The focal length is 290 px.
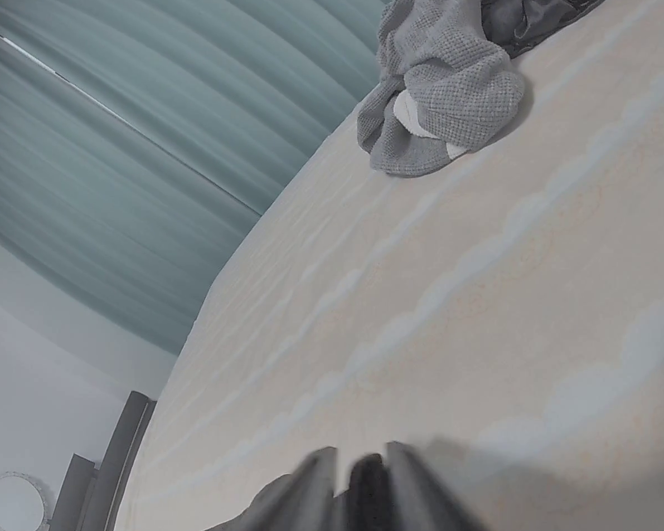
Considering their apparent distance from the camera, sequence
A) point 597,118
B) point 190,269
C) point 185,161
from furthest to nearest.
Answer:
1. point 190,269
2. point 185,161
3. point 597,118

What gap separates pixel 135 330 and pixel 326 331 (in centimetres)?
261.6

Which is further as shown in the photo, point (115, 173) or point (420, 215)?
point (115, 173)

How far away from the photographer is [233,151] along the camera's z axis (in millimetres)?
1420

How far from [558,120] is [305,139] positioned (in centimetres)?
139.4

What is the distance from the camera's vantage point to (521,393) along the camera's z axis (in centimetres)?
7.5

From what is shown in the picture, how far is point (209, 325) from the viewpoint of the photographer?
71.1 cm

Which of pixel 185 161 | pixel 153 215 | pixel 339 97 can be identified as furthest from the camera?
pixel 153 215

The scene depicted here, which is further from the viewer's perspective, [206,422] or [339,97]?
[339,97]

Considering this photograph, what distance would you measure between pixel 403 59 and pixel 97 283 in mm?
2481

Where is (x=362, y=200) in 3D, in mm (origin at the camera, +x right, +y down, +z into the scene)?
(31, -68, 300)

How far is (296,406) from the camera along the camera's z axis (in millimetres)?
176

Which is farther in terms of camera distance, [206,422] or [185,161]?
[185,161]

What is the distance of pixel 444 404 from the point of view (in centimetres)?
9.6

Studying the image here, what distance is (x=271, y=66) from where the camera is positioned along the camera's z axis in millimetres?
1194

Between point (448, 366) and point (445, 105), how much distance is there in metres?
0.165

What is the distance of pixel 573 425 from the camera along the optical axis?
2.23 inches

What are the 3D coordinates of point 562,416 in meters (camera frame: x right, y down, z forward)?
(0.066, 0.042, 0.061)

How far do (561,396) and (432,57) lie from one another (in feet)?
0.724

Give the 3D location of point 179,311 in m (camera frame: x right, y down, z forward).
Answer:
(-1.168, 0.325, 2.056)

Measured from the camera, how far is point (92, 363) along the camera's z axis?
1805 millimetres

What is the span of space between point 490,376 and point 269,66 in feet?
4.929

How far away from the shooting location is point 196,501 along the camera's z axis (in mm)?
215
